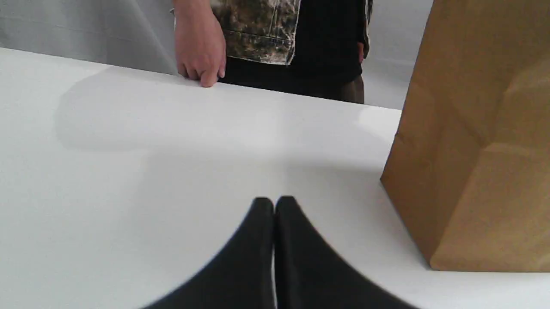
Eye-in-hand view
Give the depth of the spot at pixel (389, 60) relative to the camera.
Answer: The depth is 1133 millimetres.
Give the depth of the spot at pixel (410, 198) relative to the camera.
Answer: The depth is 393 millimetres.
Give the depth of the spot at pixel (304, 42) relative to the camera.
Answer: The depth is 717 millimetres.
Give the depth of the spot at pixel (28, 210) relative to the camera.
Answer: The depth is 344 millimetres.
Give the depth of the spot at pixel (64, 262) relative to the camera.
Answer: The depth is 300 millimetres.
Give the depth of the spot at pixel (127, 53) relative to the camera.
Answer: The depth is 1079 millimetres.
